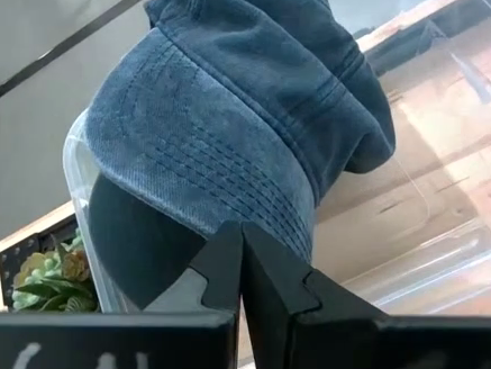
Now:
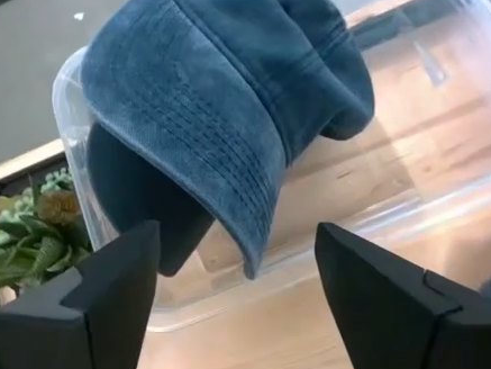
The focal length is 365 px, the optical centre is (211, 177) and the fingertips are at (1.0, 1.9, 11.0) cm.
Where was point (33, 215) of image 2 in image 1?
[60, 274]
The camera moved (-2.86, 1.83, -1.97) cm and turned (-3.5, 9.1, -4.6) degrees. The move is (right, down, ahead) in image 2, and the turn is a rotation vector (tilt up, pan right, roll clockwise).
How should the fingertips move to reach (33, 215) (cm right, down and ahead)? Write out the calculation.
Match in image 1: (60, 274)
Lens distortion: small
With the camera's turn undone = (60, 274) rotated by (3.5, -9.1, 4.6) degrees = (-18, 242)
Disparity in x = -18 − 33 = -51 px
Pixels from centre = -18 − 211 = -229 px
Depth = (focal length × move right − pixels from centre × move ahead) ÷ disparity = (365 × (-2.86) − (-229) × (-1.97)) ÷ (-51) = (-1043.9 − 451.13) ÷ (-51) = -1495.03 ÷ (-51) = 29.3 cm
Right of the camera ≈ -14.4 cm
Down from the camera ≈ 3.0 cm
Offset = (right, down, depth) − fingertips = (-14.4, 3.0, 29.3) − (1.0, 1.9, 11.0) = (-15.4, 1.1, 18.3) cm
Between the fingers? no
